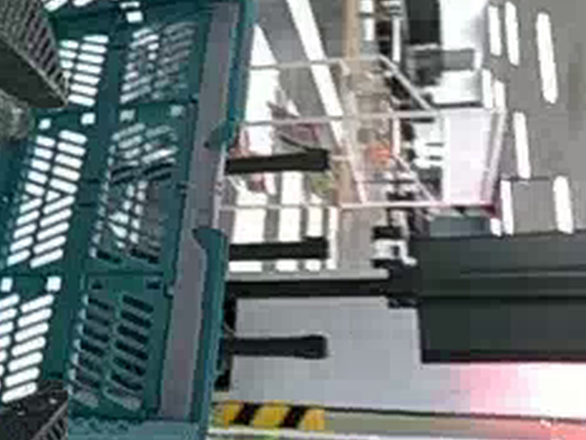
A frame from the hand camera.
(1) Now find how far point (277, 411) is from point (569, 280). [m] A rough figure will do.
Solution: 1.21 m
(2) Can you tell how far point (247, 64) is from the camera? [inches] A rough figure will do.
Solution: 21 in
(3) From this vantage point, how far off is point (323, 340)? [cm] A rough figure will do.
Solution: 162 cm
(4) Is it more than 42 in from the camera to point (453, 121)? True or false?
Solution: true
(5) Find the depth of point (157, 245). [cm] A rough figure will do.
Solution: 48 cm
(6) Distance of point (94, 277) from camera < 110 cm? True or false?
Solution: true
